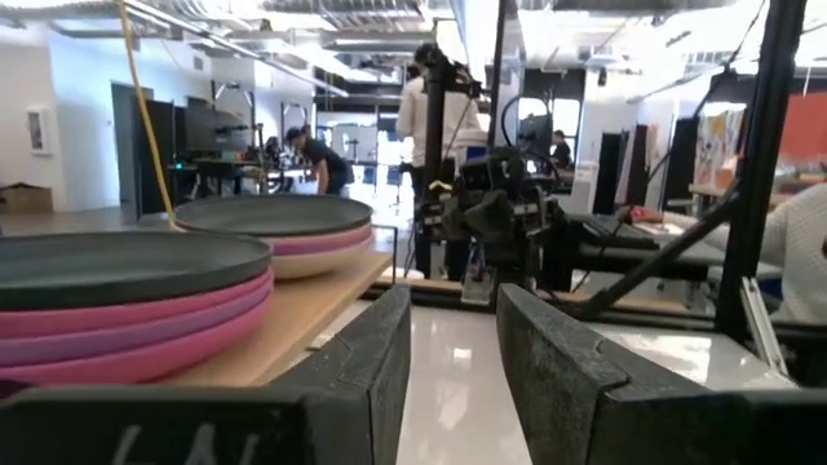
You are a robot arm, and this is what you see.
Query: Pick whichever of the black plate at (96, 269) and the hot pink plate at (35, 323) is closer to the fingertips.
A) the black plate B) the hot pink plate
Result: B) the hot pink plate
